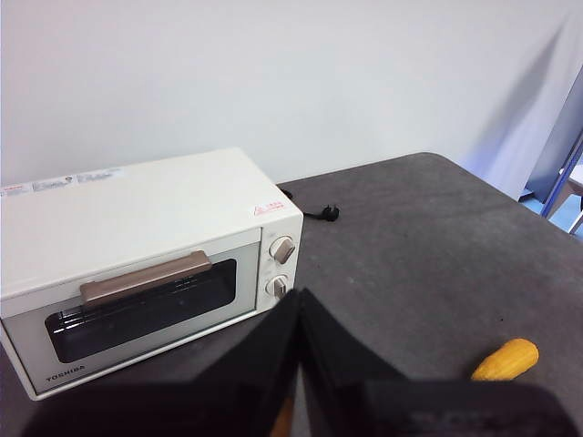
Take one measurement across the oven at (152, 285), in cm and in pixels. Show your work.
Physical size ≈ 26.8 cm
Edge pixels: (132, 165), (164, 351)
Apparent size = √((164 − 132)² + (351 − 165)²) = 189 px
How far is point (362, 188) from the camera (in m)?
1.01
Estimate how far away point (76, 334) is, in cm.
47.2
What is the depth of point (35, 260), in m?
0.44
